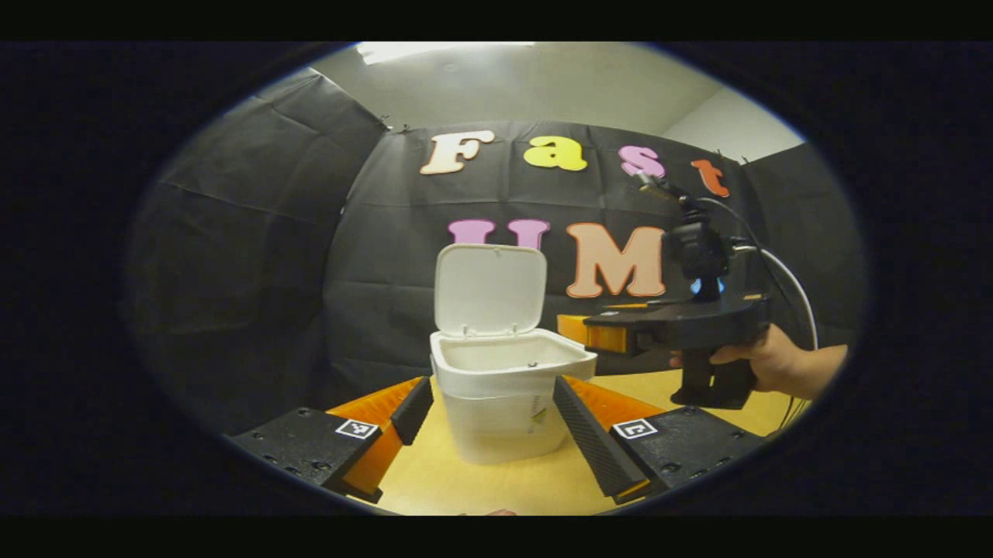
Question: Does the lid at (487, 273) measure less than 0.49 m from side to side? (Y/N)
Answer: Y

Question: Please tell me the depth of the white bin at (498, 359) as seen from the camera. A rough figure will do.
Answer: 43 cm

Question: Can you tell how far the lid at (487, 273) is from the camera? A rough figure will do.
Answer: 42 cm

